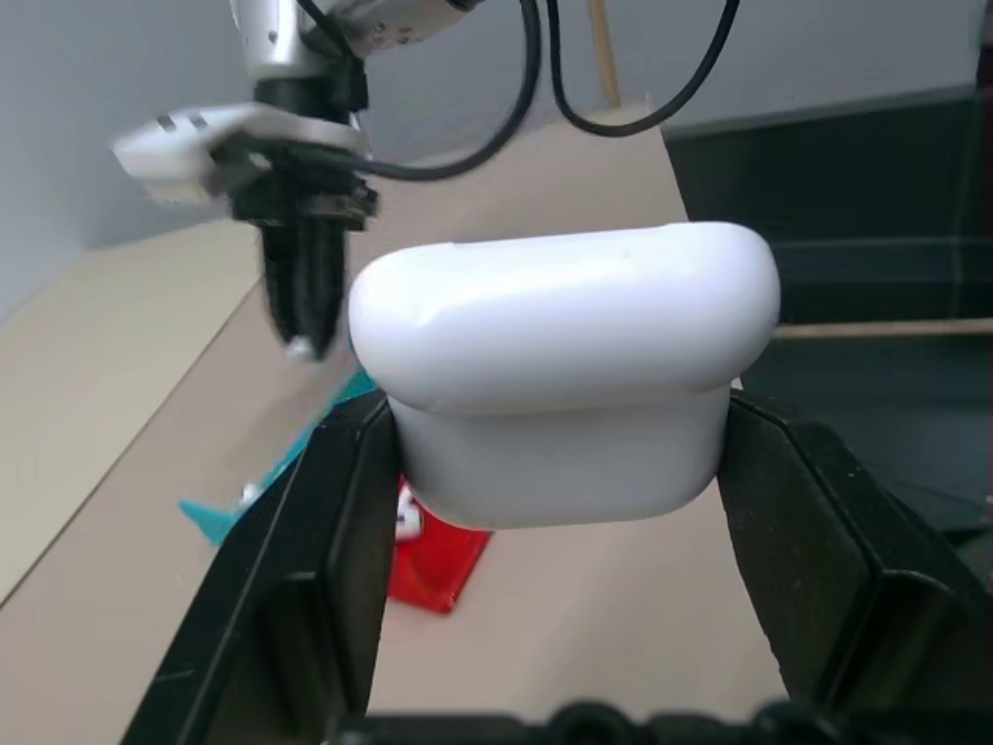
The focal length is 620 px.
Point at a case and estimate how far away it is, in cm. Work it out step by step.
Pixel: (568, 365)
Edge pixels: (387, 394), (751, 363)
Span in the image = sqrt((751 - 387)^2 + (394 - 363)^2) = 365 px
True span ≈ 4.5 cm
Distance = focal length * true span / span in the image = 620 * 4.5 / 365 = 7.6 cm
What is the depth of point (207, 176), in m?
0.251
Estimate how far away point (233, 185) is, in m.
0.268
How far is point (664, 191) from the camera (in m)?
0.447
